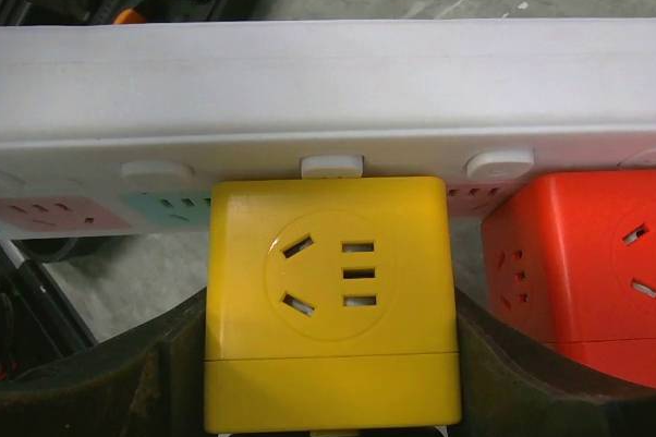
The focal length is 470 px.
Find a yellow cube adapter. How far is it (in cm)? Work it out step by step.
Location: (331, 351)
Edge pixels: (325, 180), (333, 428)
Size in pixels = √((333 − 325)² + (428 − 180)²) = 248 px
Real size ≈ 5.7 cm
Depth = focal length × real size / size in pixels = 470 × 5.7 / 248 = 10.8 cm
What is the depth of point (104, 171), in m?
0.109
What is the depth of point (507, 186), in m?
0.129
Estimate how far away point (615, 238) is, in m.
0.115
